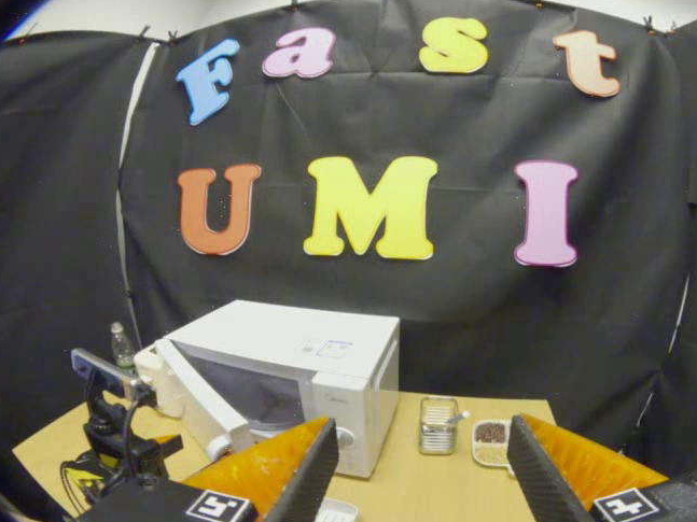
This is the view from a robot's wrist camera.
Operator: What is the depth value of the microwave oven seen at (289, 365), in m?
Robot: 0.513 meters
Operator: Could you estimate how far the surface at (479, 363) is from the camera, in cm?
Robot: 86.0 centimeters
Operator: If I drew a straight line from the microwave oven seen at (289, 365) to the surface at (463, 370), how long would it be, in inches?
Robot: 22.8 inches
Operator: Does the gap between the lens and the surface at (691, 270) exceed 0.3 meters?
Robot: yes
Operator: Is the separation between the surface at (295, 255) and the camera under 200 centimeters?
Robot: yes
